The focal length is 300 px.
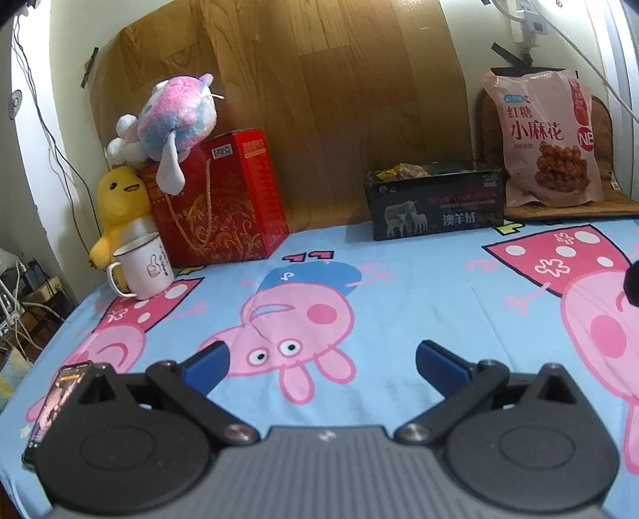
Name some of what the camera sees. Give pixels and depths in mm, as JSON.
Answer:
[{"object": "cartoon sheet", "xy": [419, 288], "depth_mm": 292}, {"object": "large pink snack bag", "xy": [545, 137], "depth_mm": 345}, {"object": "black open-topped box", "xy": [433, 203], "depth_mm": 384}]

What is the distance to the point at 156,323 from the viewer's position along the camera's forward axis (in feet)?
1.105

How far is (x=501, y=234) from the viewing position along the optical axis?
355 millimetres

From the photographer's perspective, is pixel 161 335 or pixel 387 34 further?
pixel 387 34

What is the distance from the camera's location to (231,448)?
0.053 meters

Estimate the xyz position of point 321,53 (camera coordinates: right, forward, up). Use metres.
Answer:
(-0.009, 0.396, 0.367)

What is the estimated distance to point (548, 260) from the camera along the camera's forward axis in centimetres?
27.0

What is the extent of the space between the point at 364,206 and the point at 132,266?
16.09 inches

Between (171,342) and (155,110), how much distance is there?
1.100 feet

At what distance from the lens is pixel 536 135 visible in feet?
1.154

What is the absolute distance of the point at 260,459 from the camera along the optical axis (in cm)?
5.0

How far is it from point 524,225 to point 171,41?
0.704 m

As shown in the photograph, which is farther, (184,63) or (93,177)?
(93,177)

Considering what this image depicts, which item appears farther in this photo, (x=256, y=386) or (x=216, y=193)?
(x=216, y=193)

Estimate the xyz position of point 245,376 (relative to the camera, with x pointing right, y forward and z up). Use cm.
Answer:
(-6.9, 23.2, -8.6)

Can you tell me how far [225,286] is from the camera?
0.388 m

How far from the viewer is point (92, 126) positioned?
0.471m

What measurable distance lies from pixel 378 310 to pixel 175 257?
1.302ft
